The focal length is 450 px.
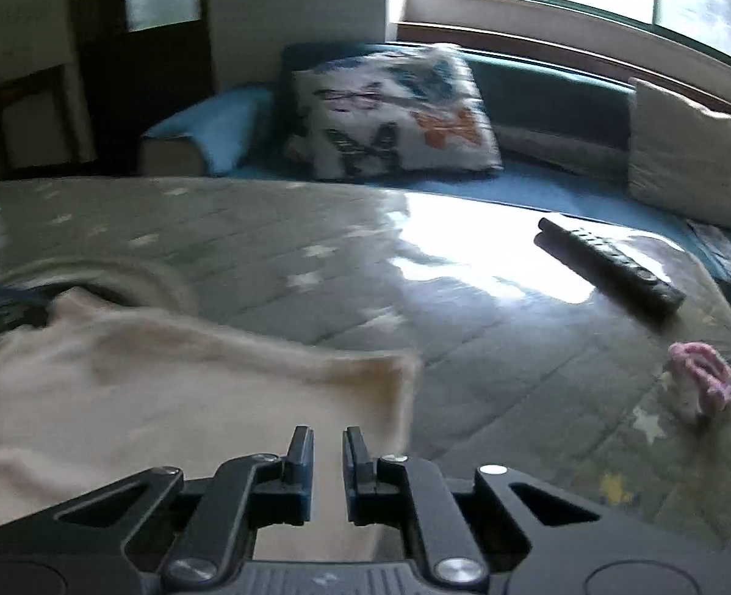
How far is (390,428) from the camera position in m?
0.237

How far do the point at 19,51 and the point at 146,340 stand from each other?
2795mm

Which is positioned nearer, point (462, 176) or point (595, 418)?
point (595, 418)

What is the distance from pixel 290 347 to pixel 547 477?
0.581ft

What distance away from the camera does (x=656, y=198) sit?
1.413 m

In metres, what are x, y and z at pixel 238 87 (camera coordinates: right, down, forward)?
(-0.498, -0.865, 1.658)

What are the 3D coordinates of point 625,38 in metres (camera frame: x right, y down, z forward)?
(1.396, -1.377, 1.816)

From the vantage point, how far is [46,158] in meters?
2.188

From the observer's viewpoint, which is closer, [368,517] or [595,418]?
[368,517]

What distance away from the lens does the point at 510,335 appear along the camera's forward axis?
31.1cm

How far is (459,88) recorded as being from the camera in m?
1.409

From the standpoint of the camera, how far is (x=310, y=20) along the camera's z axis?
162.8 centimetres

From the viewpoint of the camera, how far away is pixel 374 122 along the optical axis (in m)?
1.355

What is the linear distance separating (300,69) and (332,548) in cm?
177.4

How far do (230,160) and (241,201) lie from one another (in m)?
0.965

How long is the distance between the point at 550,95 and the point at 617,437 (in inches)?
63.13

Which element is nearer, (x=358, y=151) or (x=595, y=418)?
(x=595, y=418)

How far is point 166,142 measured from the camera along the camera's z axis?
3.819 ft

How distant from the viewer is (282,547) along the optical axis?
17.6 centimetres

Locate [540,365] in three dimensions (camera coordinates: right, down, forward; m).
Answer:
(0.119, 0.044, 0.287)

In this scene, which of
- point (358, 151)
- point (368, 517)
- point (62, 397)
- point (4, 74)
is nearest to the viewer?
point (368, 517)

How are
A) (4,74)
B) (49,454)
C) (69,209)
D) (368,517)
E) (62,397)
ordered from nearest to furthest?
(368,517)
(49,454)
(62,397)
(69,209)
(4,74)

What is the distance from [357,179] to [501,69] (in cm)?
73.3
